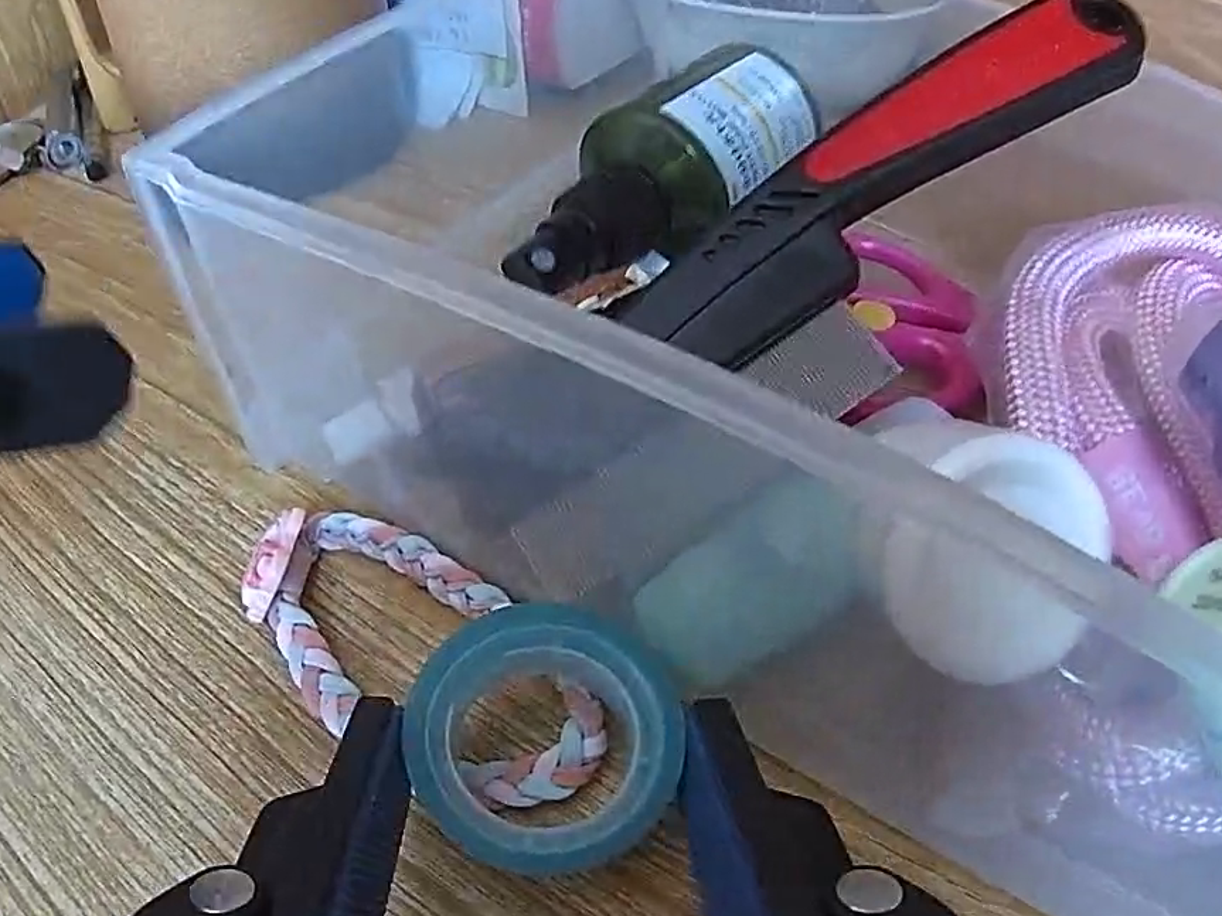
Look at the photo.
[INFO] width of the blue tape roll located at x=533, y=636: 4.0 cm
[INFO] the blue tape roll located at x=533, y=636 z-depth: 12.5 cm
[INFO] the dark green bottle camera depth: 17.7 cm
